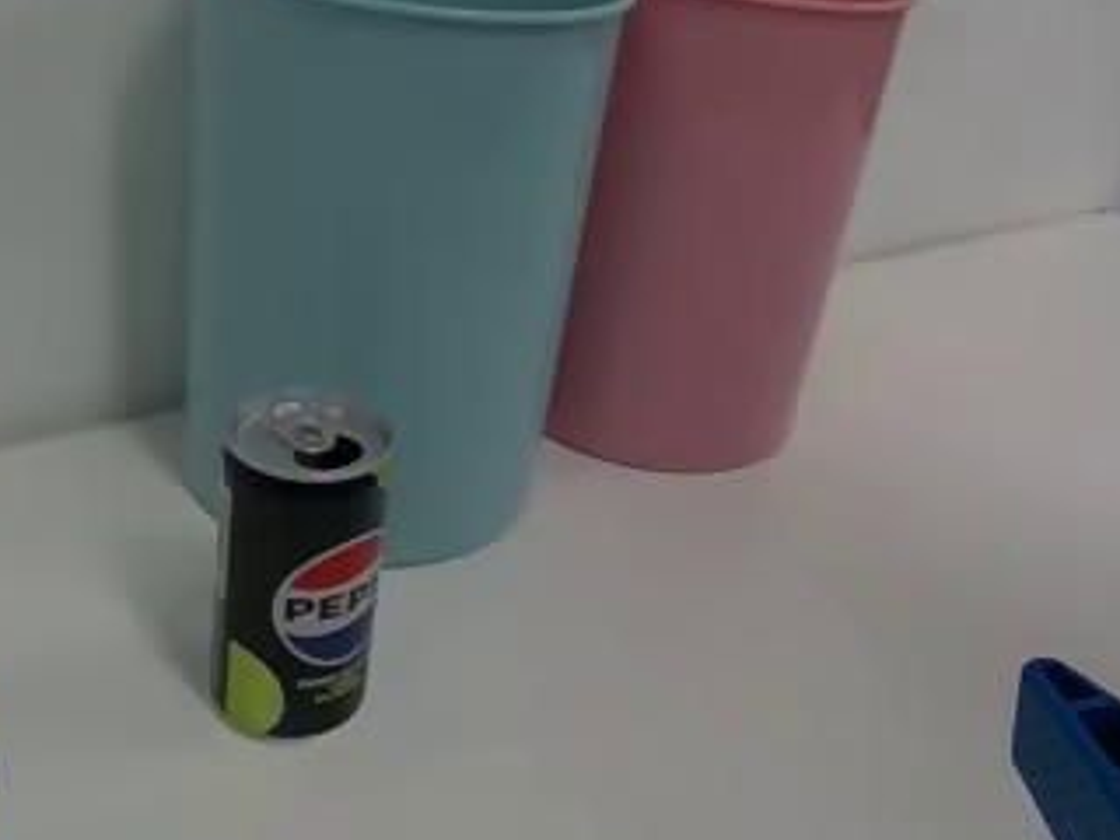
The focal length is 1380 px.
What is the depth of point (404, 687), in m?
0.47
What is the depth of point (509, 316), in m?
0.51
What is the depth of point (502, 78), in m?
0.46
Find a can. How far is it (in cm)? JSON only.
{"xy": [306, 502], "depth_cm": 40.4}
